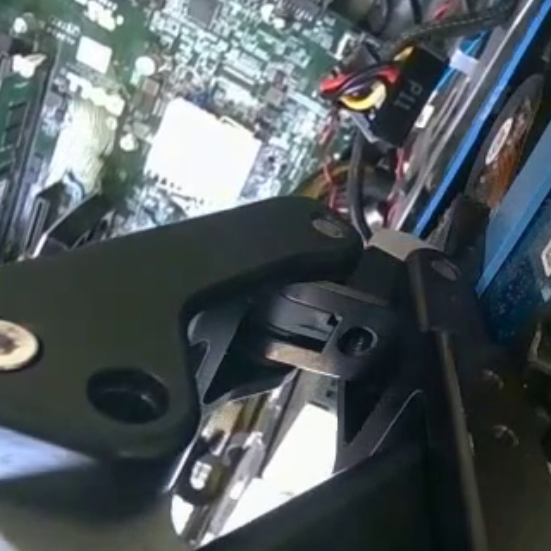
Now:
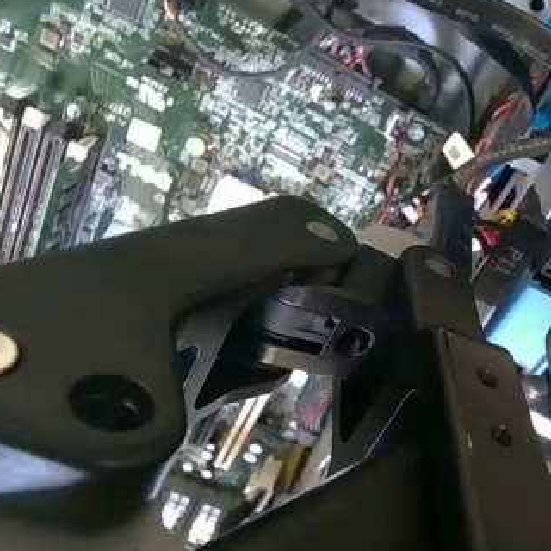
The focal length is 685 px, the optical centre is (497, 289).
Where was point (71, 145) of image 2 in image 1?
[17, 59]
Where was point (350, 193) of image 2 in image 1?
[304, 119]
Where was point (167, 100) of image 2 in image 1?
[117, 18]
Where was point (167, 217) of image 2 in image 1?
[119, 145]
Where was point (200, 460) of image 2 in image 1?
hidden
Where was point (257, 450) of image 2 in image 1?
hidden
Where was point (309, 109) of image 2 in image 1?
[260, 29]
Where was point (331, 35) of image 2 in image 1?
out of view
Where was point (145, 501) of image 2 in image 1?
on the gripper
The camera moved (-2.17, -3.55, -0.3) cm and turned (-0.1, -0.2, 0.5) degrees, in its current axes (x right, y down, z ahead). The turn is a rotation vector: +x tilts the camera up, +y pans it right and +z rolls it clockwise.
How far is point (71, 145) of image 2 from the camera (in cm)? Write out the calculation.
In image 1: (17, 59)
Lens distortion: too large to triangulate
Depth by eye ≈ 29.8 cm
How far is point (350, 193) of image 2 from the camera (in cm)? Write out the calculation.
In image 1: (304, 119)
Lens distortion: small
Corrected for the turn = (304, 119) rotated by (0.1, 0.2, -0.5) degrees = (305, 120)
Parallax in y = 120 - 193 = -73 px
Pixels from centre = 120 - 289 = -169 px
Depth = (focal length * move down - pixels from centre * move ahead) / parallax = (685 * (-3.55) - (-169) * (-0.3)) / (-73) = (-2431.75 - 50.7) / (-73) = -2482.45 / (-73) = 34.0 cm
